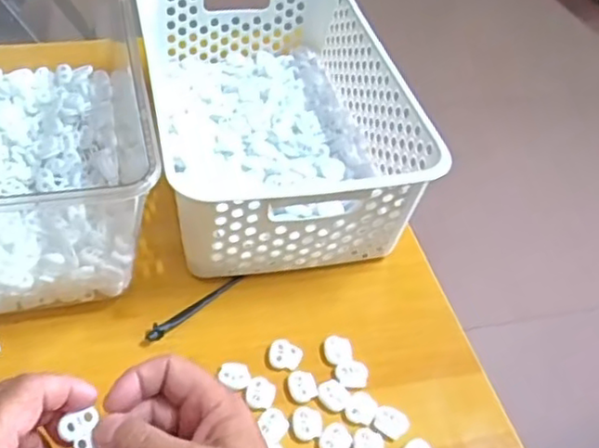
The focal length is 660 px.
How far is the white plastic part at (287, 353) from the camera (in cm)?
47.8
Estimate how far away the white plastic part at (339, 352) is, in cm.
48.4
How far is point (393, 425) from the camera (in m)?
0.443
